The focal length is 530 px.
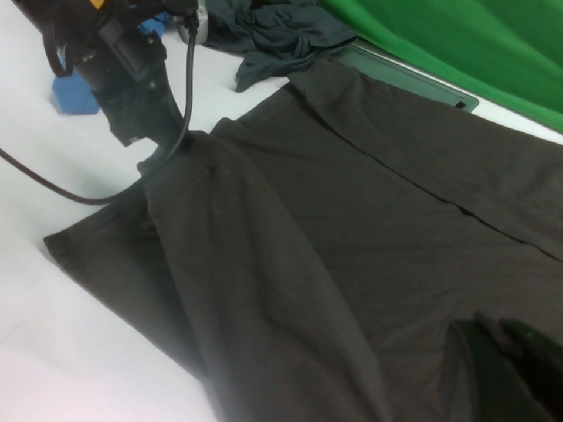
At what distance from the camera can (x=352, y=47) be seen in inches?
32.79

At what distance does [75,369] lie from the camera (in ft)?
1.60

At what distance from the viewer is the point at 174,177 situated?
0.54 meters

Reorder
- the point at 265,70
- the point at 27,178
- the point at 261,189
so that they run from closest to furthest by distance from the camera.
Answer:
the point at 261,189
the point at 27,178
the point at 265,70

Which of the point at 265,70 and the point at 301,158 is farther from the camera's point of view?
the point at 265,70

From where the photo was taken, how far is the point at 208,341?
48.0 centimetres

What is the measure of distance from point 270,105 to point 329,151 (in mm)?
121

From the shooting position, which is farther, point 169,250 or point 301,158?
point 301,158

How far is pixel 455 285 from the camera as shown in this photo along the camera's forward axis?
53.6 centimetres

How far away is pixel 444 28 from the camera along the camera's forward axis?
73.9cm

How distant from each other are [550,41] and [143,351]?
0.59 meters

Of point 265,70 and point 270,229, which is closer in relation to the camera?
point 270,229

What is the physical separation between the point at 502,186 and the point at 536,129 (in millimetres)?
130

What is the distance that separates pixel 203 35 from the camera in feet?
2.68

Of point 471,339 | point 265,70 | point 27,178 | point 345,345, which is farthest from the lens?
point 265,70

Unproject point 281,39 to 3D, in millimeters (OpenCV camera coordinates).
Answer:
(1, -250, 780)

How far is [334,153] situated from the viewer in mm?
667

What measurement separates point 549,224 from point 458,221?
0.10m

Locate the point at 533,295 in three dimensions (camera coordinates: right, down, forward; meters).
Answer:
(0.252, 0.084, 0.528)

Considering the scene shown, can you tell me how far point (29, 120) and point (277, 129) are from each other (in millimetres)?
327

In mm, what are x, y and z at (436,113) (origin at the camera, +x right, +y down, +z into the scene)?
(208, -131, 718)

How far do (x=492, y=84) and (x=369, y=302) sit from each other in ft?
1.30

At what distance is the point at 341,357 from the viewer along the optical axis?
1.502ft
